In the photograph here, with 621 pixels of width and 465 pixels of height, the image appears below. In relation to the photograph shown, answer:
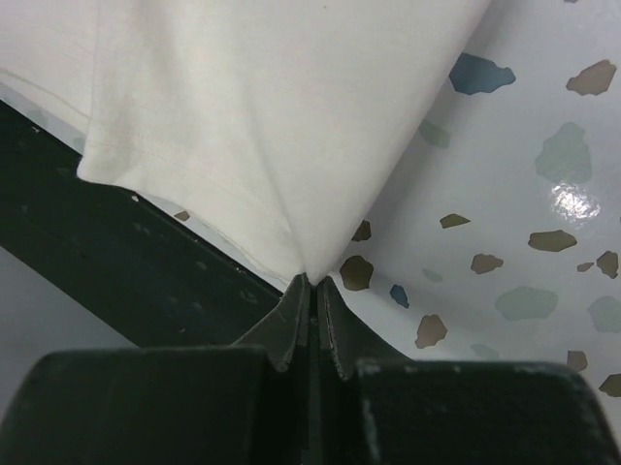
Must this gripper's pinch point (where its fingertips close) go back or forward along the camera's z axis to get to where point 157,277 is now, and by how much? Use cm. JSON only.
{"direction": "forward", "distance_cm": 6.3}

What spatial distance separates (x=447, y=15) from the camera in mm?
106

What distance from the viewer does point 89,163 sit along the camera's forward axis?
0.161 metres

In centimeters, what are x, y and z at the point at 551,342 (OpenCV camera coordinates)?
(9.0, 4.0, 14.5)

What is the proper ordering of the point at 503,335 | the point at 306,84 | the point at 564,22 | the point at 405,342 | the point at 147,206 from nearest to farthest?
the point at 564,22 < the point at 306,84 < the point at 503,335 < the point at 405,342 < the point at 147,206

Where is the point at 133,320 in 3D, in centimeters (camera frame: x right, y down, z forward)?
(-11.7, 5.2, 23.9)

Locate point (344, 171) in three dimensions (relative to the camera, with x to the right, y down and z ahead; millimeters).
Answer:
(9, -24, 135)

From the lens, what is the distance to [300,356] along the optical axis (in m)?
0.076

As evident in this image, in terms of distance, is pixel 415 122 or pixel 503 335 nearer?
pixel 415 122

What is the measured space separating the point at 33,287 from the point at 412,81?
0.292 metres

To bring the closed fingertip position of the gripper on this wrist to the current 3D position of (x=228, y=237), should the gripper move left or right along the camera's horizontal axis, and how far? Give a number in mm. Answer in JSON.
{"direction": "left", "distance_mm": 38}

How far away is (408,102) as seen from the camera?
11.8cm

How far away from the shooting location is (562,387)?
0.104ft

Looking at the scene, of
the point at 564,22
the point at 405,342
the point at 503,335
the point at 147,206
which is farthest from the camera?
the point at 147,206

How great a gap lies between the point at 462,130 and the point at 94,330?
270 mm

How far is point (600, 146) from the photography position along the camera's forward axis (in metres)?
0.110

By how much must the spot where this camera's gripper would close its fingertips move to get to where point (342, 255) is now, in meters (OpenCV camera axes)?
(0.012, -0.011, 0.014)

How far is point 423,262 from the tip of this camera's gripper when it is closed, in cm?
4.4

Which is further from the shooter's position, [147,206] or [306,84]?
[147,206]

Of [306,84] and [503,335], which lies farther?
[503,335]

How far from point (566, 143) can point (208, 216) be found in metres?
0.135

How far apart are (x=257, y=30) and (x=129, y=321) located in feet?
0.642

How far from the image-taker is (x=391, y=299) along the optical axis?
0.165 metres

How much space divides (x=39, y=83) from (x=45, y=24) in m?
0.027

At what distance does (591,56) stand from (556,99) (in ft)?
0.041

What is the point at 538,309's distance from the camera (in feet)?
0.463

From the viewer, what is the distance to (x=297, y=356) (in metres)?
0.073
